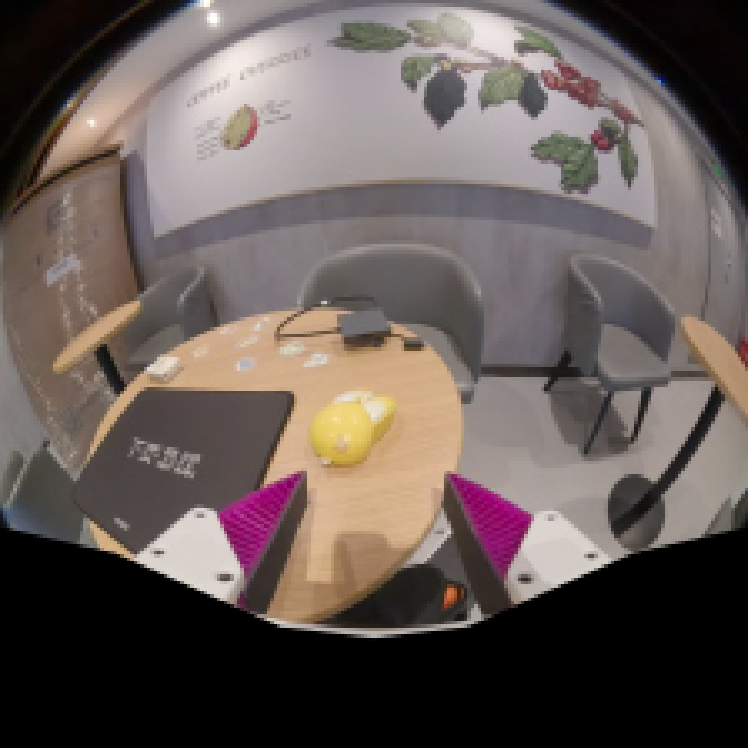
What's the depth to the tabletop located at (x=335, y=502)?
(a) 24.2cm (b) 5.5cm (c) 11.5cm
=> a
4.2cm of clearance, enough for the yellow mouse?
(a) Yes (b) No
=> b
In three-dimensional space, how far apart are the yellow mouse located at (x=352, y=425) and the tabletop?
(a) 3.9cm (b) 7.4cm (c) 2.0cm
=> b
